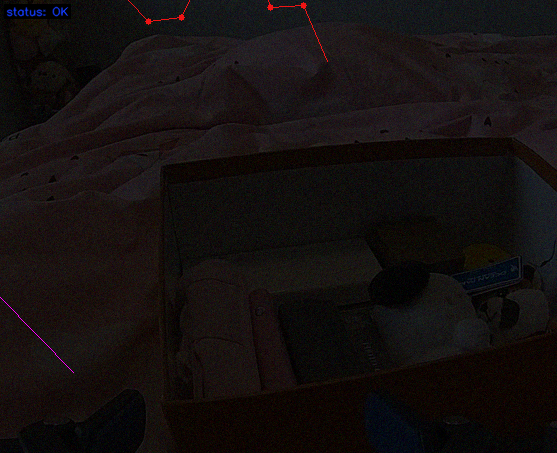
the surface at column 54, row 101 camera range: 192.3 centimeters.
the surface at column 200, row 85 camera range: 73.1 centimeters.
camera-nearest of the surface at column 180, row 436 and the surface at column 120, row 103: The surface at column 180, row 436.
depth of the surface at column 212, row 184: 36.2 centimeters.
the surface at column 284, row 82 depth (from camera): 72.6 centimeters.
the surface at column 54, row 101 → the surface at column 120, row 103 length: 142.1 centimeters.
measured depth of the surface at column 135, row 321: 31.1 centimeters.
